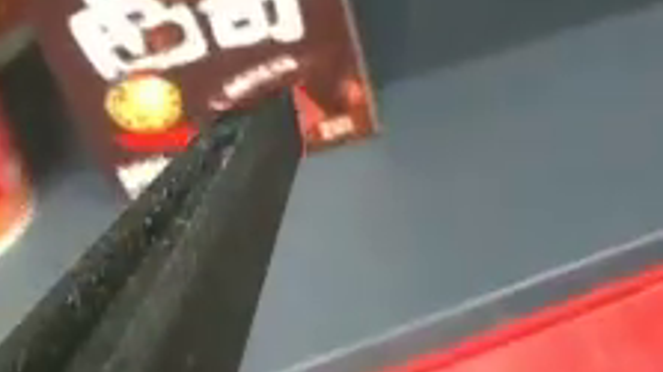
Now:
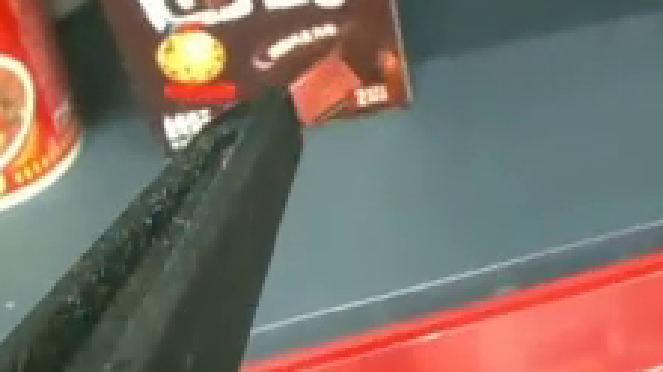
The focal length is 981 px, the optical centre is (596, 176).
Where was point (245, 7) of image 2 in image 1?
[198, 48]
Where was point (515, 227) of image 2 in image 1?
[500, 254]
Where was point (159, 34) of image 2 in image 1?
[108, 83]
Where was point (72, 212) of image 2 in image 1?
[33, 271]
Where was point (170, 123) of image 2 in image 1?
[127, 173]
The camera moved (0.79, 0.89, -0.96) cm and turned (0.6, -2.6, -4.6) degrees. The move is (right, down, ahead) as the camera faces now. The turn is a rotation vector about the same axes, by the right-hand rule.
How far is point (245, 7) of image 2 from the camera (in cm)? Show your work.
In image 1: (198, 48)
Lens distortion: small
Without the rotation = (198, 48) rotated by (-0.6, 2.6, 4.6) degrees = (260, 31)
Shift in y = 31 − 7 = 24 px
Pixels from centre = 31 − 176 = -145 px
Depth = (focal length × move down − pixels from centre × move ahead) ÷ shift = (981 × 0.89 − (-145) × (-0.96)) ÷ 24 = (873.09 − 139.2) ÷ 24 = 733.89 ÷ 24 = 30.6 cm
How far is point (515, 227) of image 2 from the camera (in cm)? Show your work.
In image 1: (500, 254)
Lens distortion: small
Without the rotation = (500, 254) rotated by (-0.6, 2.6, 4.6) degrees = (538, 258)
Shift in y = 258 − 227 = 31 px
Pixels from centre = 258 − 176 = 82 px
Depth = (focal length × move down − pixels from centre × move ahead) ÷ shift = (981 × 0.89 − 82 × (-0.96)) ÷ 31 = (873.09 − (-78.72)) ÷ 31 = 951.81 ÷ 31 = 30.7 cm
